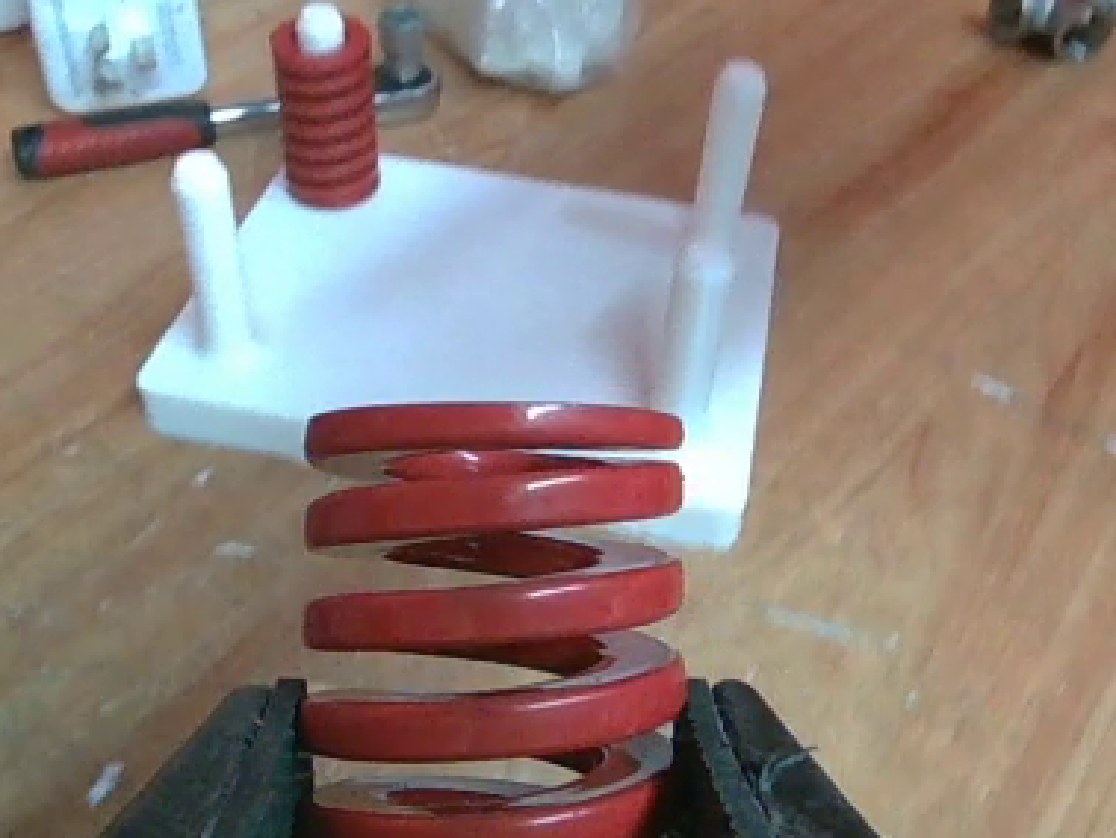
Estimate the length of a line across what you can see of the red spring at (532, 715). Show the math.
Real size ≈ 2.8 cm
Opposite edges: (304, 714), (673, 717)
Size in pixels = √((673 - 304)² + (717 - 714)²) = 369 px
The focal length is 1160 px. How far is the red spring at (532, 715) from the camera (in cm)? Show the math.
Depth = focal length × real size / size in pixels = 1160 × 2.8 / 369 = 8.8 cm
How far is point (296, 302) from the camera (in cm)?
32.5
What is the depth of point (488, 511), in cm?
9.1
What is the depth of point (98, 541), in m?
0.28
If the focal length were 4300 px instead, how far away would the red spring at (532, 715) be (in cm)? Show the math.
Depth = focal length × real size / size in pixels = 4300 × 2.8 / 369 = 32.6 cm
